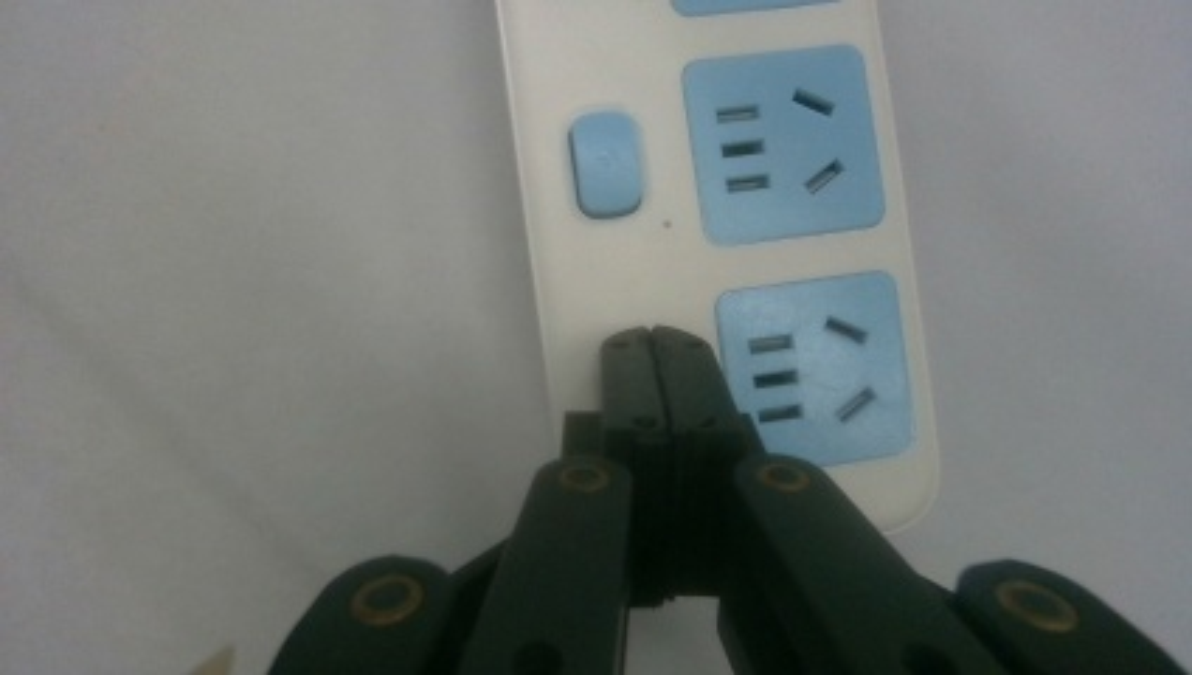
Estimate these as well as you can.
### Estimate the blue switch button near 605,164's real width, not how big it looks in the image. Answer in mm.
approx. 11 mm

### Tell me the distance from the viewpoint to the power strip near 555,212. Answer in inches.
approx. 4.2 in

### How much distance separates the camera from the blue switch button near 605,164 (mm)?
approx. 107 mm

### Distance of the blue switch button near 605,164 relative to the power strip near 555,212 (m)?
approx. 0.012 m

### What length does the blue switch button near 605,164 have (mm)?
approx. 19 mm

